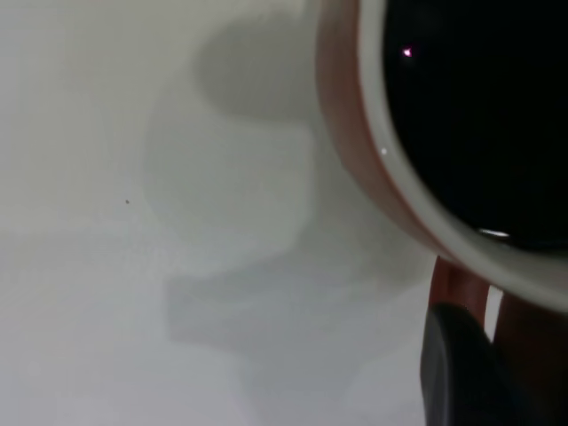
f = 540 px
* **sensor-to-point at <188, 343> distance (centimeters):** 19.9
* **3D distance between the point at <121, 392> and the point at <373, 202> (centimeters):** 11.8
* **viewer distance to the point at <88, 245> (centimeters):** 19.3
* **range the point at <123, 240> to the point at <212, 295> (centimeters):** 3.6
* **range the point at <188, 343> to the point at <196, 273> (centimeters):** 2.7
